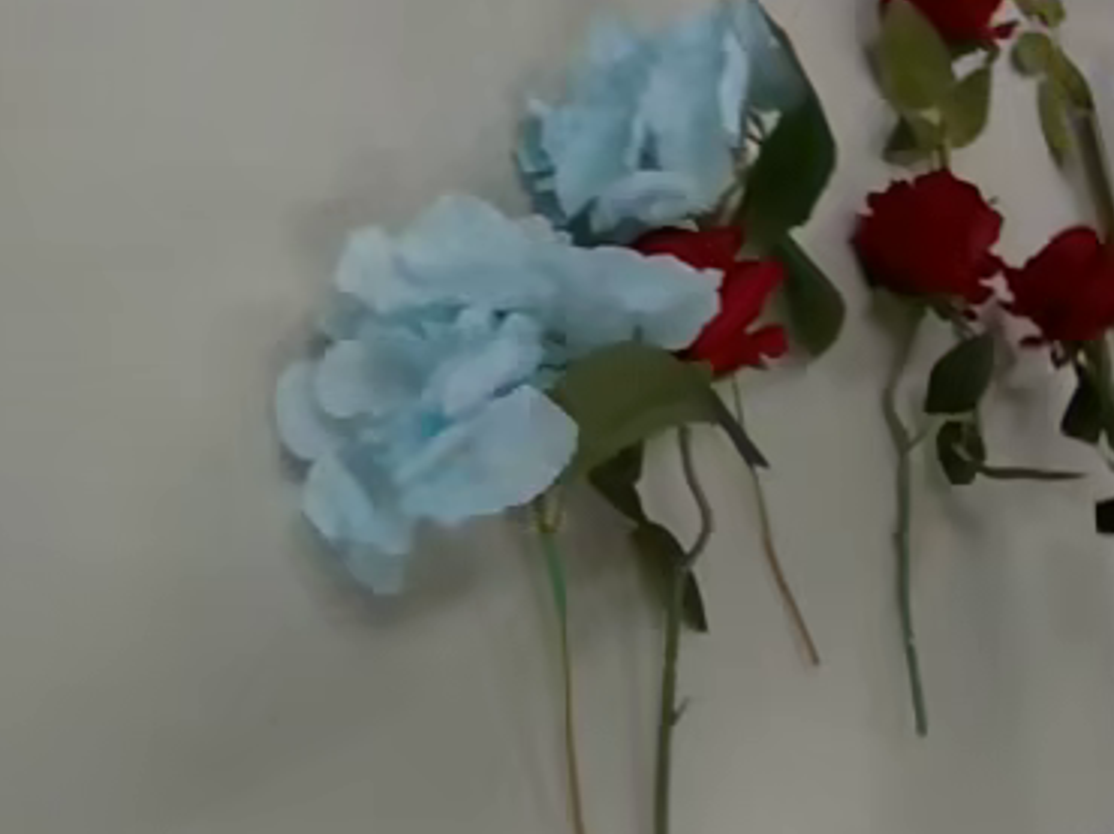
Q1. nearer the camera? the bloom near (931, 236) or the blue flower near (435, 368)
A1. the blue flower

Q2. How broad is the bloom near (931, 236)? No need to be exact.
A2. around 7 cm

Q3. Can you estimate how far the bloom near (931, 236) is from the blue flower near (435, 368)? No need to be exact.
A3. around 36 cm

